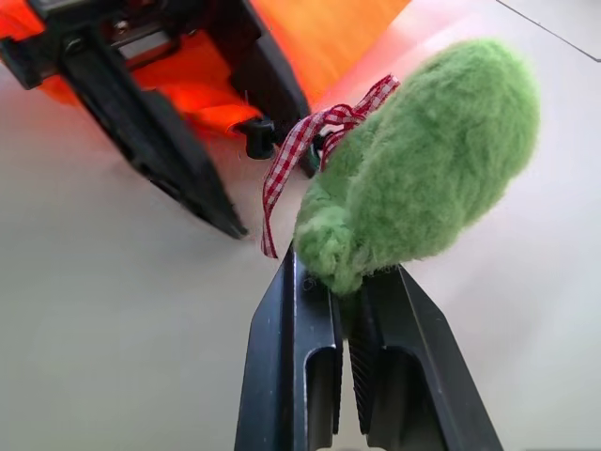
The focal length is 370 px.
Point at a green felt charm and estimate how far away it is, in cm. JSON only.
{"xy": [433, 169], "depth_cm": 5.7}
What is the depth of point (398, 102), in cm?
6.3
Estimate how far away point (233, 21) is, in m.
0.139
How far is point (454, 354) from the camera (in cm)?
6.1
